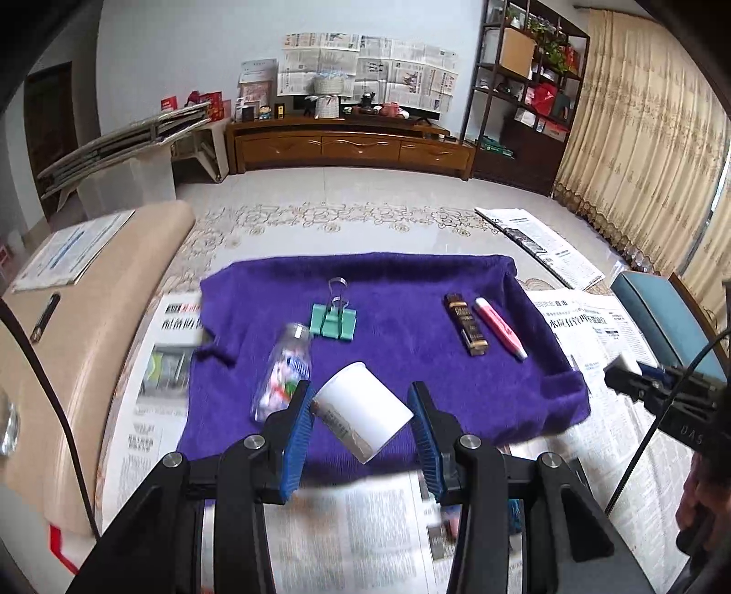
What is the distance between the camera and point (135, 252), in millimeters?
Depth: 278 mm.
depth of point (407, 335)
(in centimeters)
It's 27.4 cm away.
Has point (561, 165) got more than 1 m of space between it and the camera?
Yes
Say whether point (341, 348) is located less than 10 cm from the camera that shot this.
No
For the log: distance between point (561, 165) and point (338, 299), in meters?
Approximately 2.943 m.
